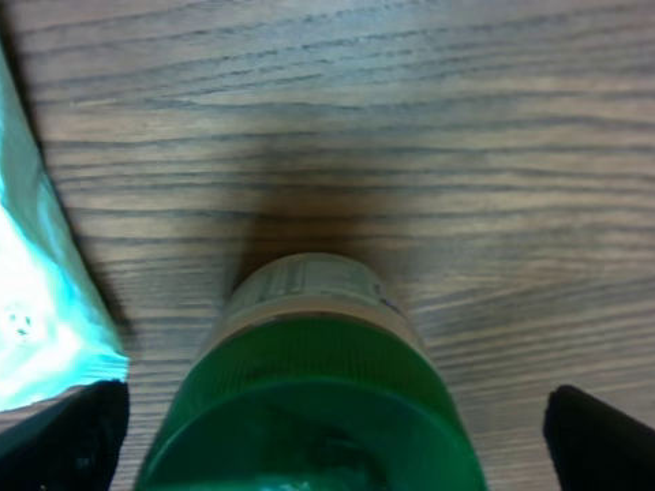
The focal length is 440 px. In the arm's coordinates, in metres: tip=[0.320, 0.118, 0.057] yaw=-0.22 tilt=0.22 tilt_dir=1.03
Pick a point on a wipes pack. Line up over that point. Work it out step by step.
Wipes pack: at (10, 333)
Going straight down, the gripper lands at: (326, 302)
Error right in the image ≈ -0.098 m
Error up in the image ≈ -0.002 m
Image right, in the arm's axes = (cos(yaw), sin(yaw)) = (cos(-0.22), sin(-0.22)) = (0.976, -0.218)
Image up, in the arm's axes = (-sin(yaw), cos(yaw)) = (0.218, 0.976)
Move = error right × image right + error up × image up = -0.098 × (0.976, -0.218) + (-0.002) × (0.218, 0.976) = (-0.096, 0.019) m
New position = tip + move = (0.320, 0.118) + (-0.096, 0.019) = (0.224, 0.137) m
Length of the move = √((-0.096)² + 0.019²) = 0.098 m
Already lined up (within 0.02 m)? 0.098 ≥ 0.02, so no
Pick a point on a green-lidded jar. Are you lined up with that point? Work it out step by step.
Green-lidded jar: at (313, 408)
Going straight down, the gripper lands at: (326, 302)
Error right in the image ≈ -0.005 m
Error up in the image ≈ 0.014 m (as if seen from straight overhead; perspective puts the point's pixel below the landing spot)
Image right, in the arm's axes = (cos(yaw), sin(yaw)) = (cos(-0.22), sin(-0.22)) = (0.976, -0.218)
Image up, in the arm's axes = (-sin(yaw), cos(yaw)) = (0.218, 0.976)
Move = error right × image right + error up × image up = -0.005 × (0.976, -0.218) + 0.014 × (0.218, 0.976) = (-0.002, 0.015) m
New position = tip + move = (0.320, 0.118) + (-0.002, 0.015) = (0.318, 0.133) m
Length of the move = √((-0.002)² + 0.015²) = 0.015 m
Lined up (within 0.02 m)? 0.015 < 0.02, so yes
